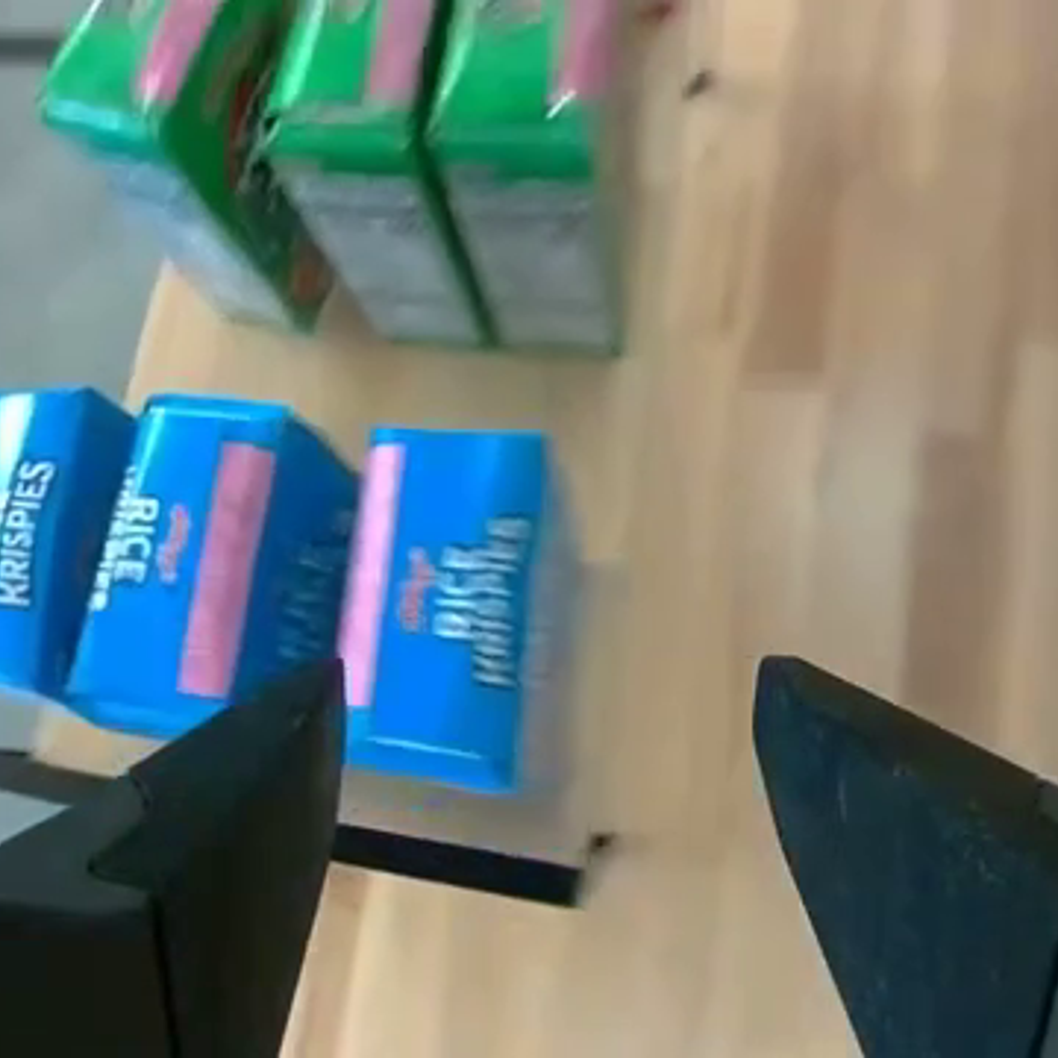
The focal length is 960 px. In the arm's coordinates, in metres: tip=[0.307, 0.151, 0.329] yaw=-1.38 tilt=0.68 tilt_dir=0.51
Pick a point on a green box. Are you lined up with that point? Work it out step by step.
Green box: at (524, 121)
Where the gripper would land if it went straight down: (692, 792)
Error right in the picture ≈ -0.017 m
Error up in the picture ≈ 0.141 m
Picture right, in the arm's axes = (cos(yaw), sin(yaw)) = (cos(-1.38), sin(-1.38)) = (0.190, -0.982)
Picture up, in the arm's axes = (-sin(yaw), cos(yaw)) = (0.982, 0.190)
Move = error right × picture right + error up × picture up = -0.017 × (0.190, -0.982) + 0.141 × (0.982, 0.190) = (0.135, 0.043) m
Target = tip + move = (0.307, 0.151) + (0.135, 0.043) = (0.442, 0.194) m
Length of the move = √(0.135² + 0.043²) = 0.142 m
Lined up (within 0.02 m)? 0.142 ≥ 0.02, so no
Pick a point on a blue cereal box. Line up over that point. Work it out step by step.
Blue cereal box: at (30, 451)
Where the gripper would land if it went straight down: (692, 792)
Error right in the picture ≈ -0.132 m
Error up in the picture ≈ 0.068 m
Picture right, in the arm's axes = (cos(yaw), sin(yaw)) = (cos(-1.38), sin(-1.38)) = (0.190, -0.982)
Picture up, in the arm's axes = (-sin(yaw), cos(yaw)) = (0.982, 0.190)
Move = error right × picture right + error up × picture up = -0.132 × (0.190, -0.982) + 0.068 × (0.982, 0.190) = (0.042, 0.143) m
Target = tip + move = (0.307, 0.151) + (0.042, 0.143) = (0.349, 0.294) m
Length of the move = √(0.042² + 0.143²) = 0.149 m
Lined up before moving (within 0.02 m)? 0.149 ≥ 0.02, so no
